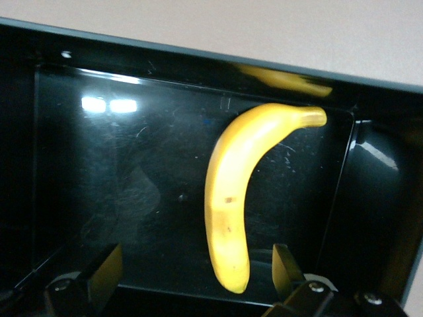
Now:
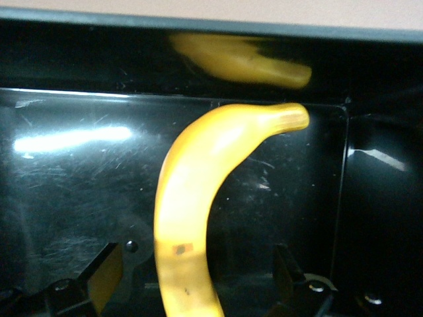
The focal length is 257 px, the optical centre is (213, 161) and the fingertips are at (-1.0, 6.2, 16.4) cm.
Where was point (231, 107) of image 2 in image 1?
[273, 105]
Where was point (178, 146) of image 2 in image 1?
[234, 130]
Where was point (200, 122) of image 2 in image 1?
[250, 114]
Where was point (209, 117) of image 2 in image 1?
[257, 111]
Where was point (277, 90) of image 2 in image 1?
[306, 96]
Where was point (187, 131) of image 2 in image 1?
[240, 119]
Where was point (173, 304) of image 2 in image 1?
[218, 237]
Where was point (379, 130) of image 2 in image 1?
[376, 133]
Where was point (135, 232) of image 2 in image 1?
[188, 188]
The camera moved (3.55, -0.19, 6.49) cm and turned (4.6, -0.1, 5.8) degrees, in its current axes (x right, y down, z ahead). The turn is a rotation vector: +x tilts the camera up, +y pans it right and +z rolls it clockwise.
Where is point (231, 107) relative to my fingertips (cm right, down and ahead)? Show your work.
In image 1: (273, 105)
Lens distortion: small
With the camera's turn undone = (273, 105) rotated by (-4.6, 0.1, -5.8) degrees = (268, 121)
Disparity in x = 268 - 231 = 37 px
Pixels from centre = 268 - 213 = 55 px
Depth = (focal length * move right - pixels from centre * move ahead) / disparity = (257 * 3.55 - 55 * 6.49) / 37 = (912.35 - 356.95) / 37 = 555.4 / 37 = 15.0 cm
Right of the camera = (x - centre x) * depth / focal length = (231 - 213) * 15.0 / 257 = 1.1 cm
Down from the camera = (y - centre y) * depth / focal length = (107 - 161) * 15.0 / 257 = -3.2 cm
From the fingertips = (right, down, depth) - fingertips = (1.1, -3.2, 15.0) - (-1.0, 6.2, 16.4) = (2.1, -9.4, -1.4) cm
Between the fingers? no
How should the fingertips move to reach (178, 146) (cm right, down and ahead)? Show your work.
In image 1: (234, 130)
Lens distortion: small
With the camera's turn undone = (234, 130) rotated by (-4.6, 0.1, -5.8) degrees = (232, 149)
Disparity in x = 232 - 178 = 54 px
Pixels from centre = 232 - 213 = 19 px
Depth = (focal length * move right - pixels from centre * move ahead) / disparity = (257 * 3.55 - 19 * 6.49) / 54 = (912.35 - 123.31) / 54 = 789.04 / 54 = 14.6 cm
Right of the camera = (x - centre x) * depth / focal length = (178 - 213) * 14.6 / 257 = -2.0 cm
Down from the camera = (y - centre y) * depth / focal length = (146 - 161) * 14.6 / 257 = -0.9 cm
From the fingertips = (right, down, depth) - fingertips = (-2.0, -0.9, 14.6) - (-1.0, 6.2, 16.4) = (-1.0, -7.1, -1.8) cm
Between the fingers? no
